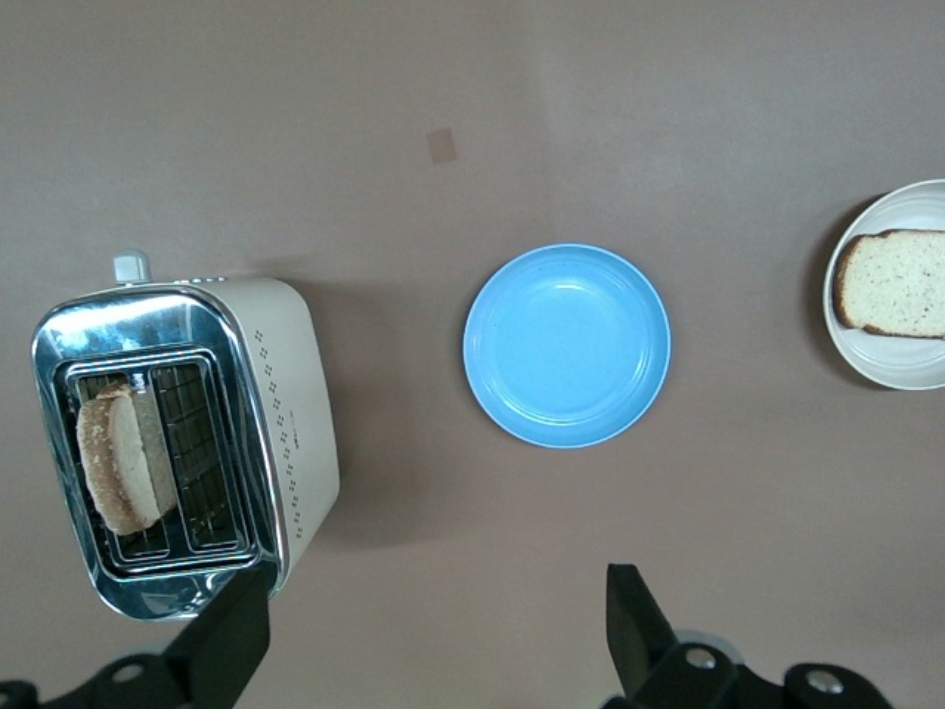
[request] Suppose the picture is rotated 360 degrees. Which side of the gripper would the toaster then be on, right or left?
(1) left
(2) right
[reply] (1) left
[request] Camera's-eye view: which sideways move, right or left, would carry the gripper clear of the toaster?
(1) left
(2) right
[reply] (2) right
